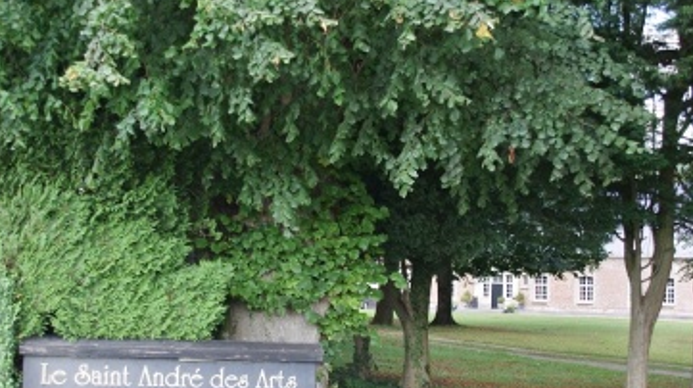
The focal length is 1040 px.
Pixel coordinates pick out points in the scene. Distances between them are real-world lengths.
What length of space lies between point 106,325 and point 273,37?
3546 millimetres

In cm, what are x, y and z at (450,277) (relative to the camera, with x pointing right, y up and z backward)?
(213, -172, -2142)

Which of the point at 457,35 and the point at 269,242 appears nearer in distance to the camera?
the point at 457,35

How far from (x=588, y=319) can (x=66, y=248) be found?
4855cm

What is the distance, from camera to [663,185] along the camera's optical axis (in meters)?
13.9

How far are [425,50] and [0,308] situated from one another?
15.5 feet

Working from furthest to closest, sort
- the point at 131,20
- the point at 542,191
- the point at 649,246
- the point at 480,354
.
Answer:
the point at 480,354 > the point at 649,246 > the point at 542,191 > the point at 131,20

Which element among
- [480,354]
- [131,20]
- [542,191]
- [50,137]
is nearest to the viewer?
[131,20]

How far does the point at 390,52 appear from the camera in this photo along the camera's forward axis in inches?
375

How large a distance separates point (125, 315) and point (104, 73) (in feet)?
10.6

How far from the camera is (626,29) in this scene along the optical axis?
13481 millimetres

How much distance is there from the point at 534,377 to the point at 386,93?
1407cm

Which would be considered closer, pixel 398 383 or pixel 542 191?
pixel 542 191

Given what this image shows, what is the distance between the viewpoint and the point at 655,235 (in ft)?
48.1

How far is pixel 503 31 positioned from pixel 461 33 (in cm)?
105

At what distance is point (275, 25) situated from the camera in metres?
8.84

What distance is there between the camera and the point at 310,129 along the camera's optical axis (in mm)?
10578

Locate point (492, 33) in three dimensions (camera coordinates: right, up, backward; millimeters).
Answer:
(1333, 1464, -9595)

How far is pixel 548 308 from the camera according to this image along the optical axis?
68.6 metres

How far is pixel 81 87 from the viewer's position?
8.32m

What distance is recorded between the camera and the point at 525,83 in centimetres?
996

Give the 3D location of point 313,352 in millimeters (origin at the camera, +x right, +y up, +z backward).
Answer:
(-331, -1607, -10557)

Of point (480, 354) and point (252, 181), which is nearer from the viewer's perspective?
point (252, 181)
